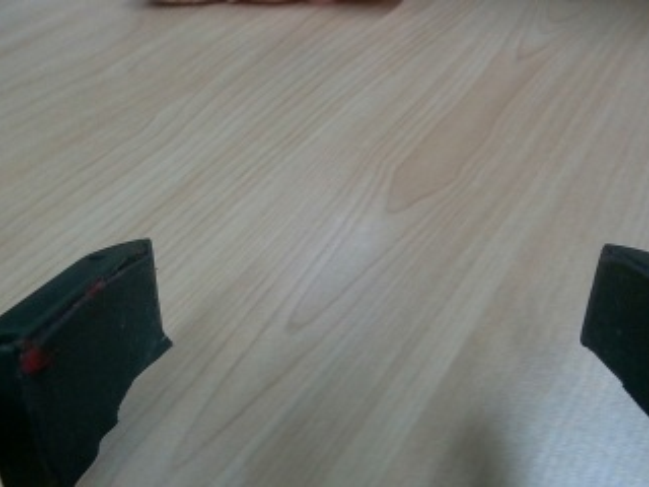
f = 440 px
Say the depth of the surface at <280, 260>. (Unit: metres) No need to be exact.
Approximately 0.16 metres.
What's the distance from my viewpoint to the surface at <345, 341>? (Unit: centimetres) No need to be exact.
Approximately 14 centimetres.
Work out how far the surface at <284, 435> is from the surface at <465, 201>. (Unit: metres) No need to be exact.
Approximately 0.11 metres.
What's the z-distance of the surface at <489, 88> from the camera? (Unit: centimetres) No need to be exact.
Approximately 21 centimetres.
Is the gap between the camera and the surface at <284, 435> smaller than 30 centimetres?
Yes.
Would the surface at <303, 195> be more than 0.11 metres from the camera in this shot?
Yes.
